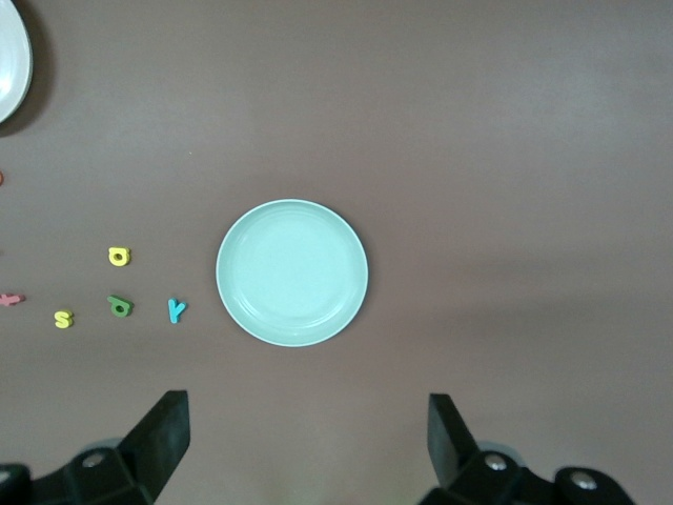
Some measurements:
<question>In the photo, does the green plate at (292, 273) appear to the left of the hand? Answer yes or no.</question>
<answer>Yes</answer>
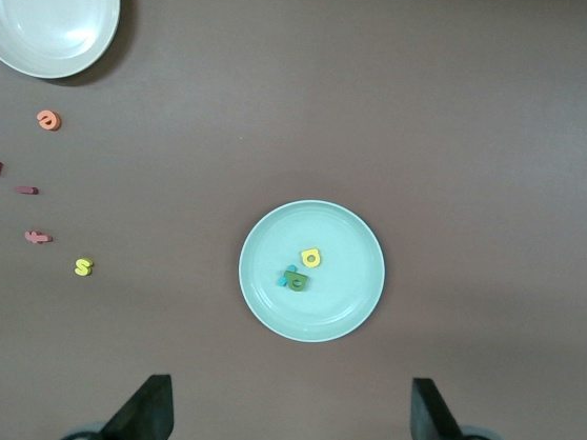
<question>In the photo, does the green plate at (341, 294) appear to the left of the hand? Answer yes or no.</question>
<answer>No</answer>
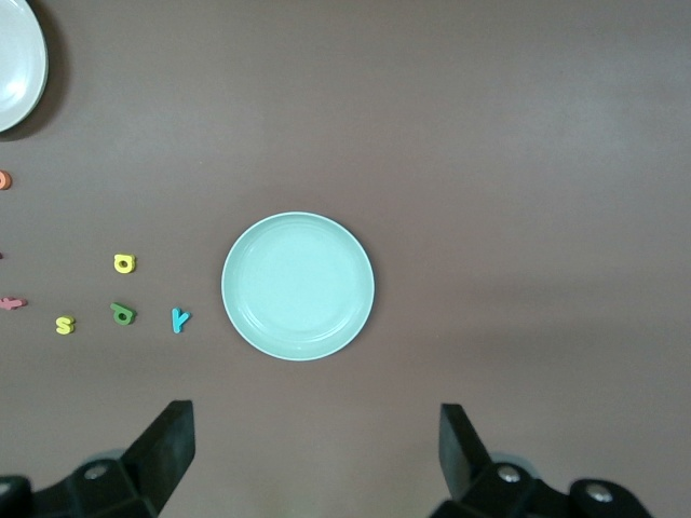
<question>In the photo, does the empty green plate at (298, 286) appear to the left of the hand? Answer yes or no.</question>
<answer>Yes</answer>
